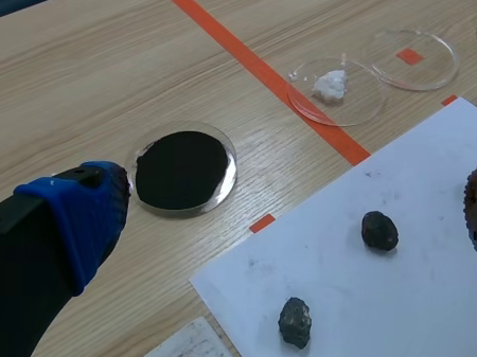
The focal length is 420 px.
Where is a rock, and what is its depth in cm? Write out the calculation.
Position in the image: (295, 321)
Edge pixels: (291, 343), (298, 299)
Size in pixels = √((298 − 291)² + (343 − 299)²) = 45 px
Real size ≈ 2.6 cm
Depth = focal length × real size / size in pixels = 420 × 2.6 / 45 = 24.3 cm
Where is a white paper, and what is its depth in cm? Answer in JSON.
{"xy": [424, 344], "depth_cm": 26.1}
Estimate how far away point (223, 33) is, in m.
0.446
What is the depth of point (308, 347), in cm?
26.0
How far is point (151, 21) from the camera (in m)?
0.459
